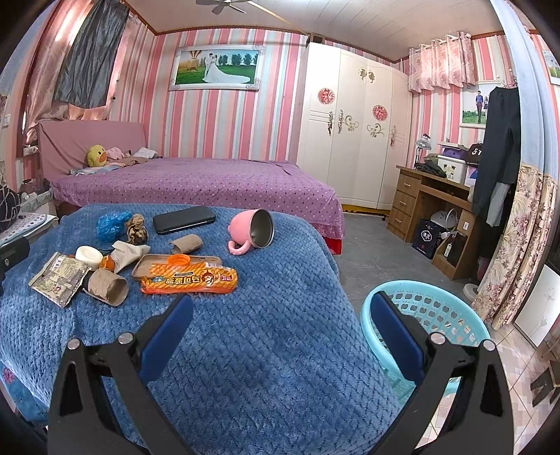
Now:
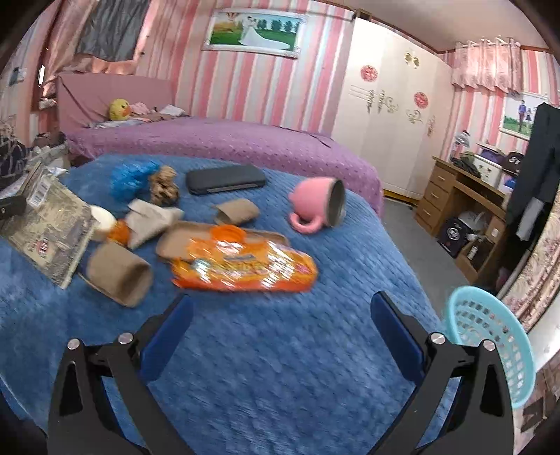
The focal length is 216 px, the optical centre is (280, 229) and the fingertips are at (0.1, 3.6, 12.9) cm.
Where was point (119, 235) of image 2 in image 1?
[107, 265]
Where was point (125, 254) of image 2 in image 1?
[111, 275]
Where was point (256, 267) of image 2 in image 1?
[194, 279]
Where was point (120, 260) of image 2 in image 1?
[108, 278]
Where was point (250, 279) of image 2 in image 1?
[189, 286]
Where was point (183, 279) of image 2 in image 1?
[147, 289]
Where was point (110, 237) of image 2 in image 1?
[101, 267]
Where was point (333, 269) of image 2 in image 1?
[254, 278]
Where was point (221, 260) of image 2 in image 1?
[172, 276]
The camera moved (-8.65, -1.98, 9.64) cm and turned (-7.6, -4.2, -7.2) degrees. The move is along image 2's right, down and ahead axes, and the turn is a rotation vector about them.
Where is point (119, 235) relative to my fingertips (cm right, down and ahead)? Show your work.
Same point in image 1: (107, 265)
Lens distortion: too large to triangulate
Depth: about 19.3 cm
Right of the camera: about -18.1 cm
Down from the camera: about 0.7 cm
From the fingertips = (right, down, depth) - fingertips = (-18.1, 0.7, 19.3) - (0.1, 3.6, 12.9) = (-18.2, -2.9, 6.4) cm
Would the fingertips close on that exact spot? no
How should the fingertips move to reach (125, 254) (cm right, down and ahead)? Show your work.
Same point in image 1: (111, 275)
Lens distortion: too large to triangulate
Depth: about 15.2 cm
Right of the camera: about -13.6 cm
Down from the camera: about 2.2 cm
From the fingertips = (right, down, depth) - fingertips = (-13.6, 2.2, 15.2) - (0.1, 3.6, 12.9) = (-13.7, -1.4, 2.3) cm
Would the fingertips close on that exact spot? no
